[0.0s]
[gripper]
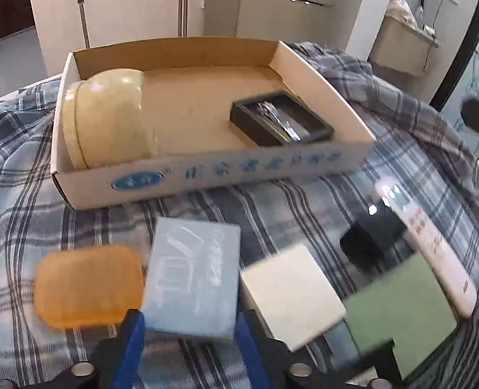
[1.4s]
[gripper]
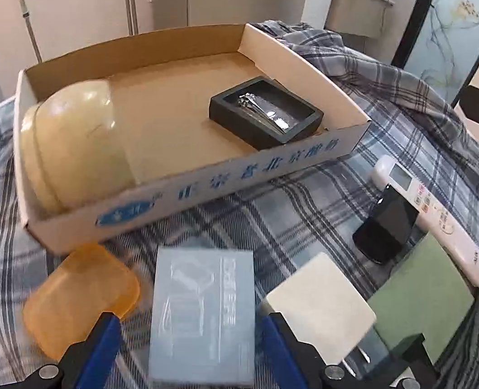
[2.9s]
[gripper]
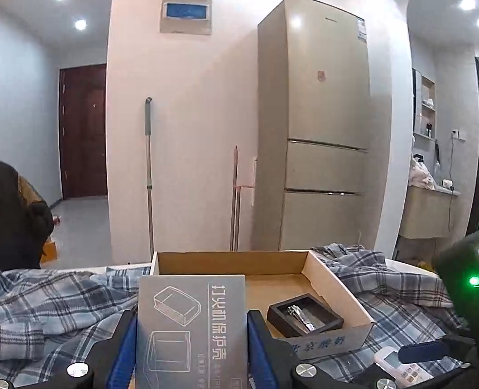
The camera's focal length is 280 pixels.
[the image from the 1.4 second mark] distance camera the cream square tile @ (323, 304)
About 12.2 centimetres.
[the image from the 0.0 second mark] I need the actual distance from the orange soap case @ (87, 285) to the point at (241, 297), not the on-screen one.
About 8.1 centimetres.
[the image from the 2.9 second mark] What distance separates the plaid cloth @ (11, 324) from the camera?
About 18.2 centimetres.
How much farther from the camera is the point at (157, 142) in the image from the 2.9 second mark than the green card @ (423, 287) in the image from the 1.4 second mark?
146.0 centimetres.
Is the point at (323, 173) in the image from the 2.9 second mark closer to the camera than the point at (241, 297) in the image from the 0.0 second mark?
No.
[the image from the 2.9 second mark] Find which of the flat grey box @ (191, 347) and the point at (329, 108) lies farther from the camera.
The point at (329, 108).
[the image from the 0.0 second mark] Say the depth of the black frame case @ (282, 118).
About 23.9 centimetres.
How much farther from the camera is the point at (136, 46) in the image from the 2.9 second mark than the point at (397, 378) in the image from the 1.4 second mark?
136.5 centimetres.
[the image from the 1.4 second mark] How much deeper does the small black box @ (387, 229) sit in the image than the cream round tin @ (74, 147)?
About 4.5 centimetres.
